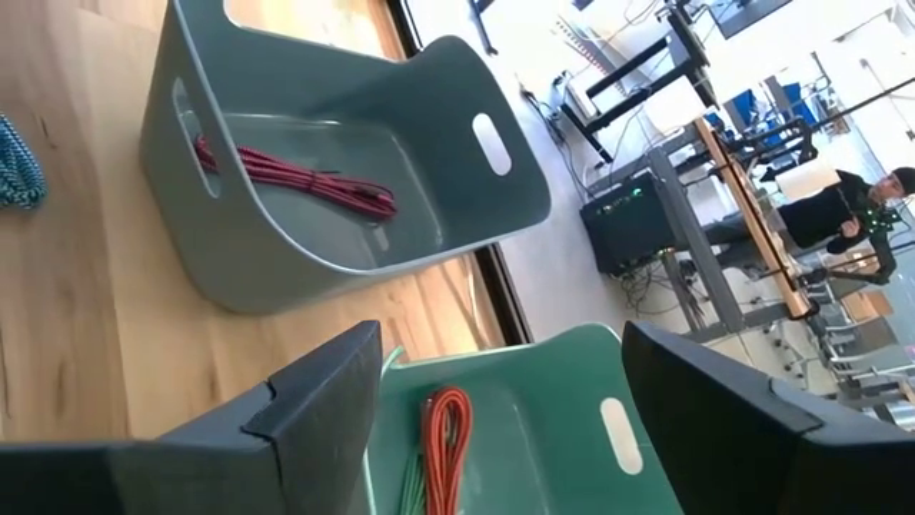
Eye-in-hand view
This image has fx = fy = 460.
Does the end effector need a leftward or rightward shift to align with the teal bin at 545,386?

Right.

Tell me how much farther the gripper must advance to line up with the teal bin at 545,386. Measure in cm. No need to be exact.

Approx. 25 cm.

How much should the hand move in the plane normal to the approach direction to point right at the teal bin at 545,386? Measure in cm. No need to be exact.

Right by 6 cm, down by 20 cm.

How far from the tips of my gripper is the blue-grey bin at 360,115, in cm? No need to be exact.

Approx. 37 cm.

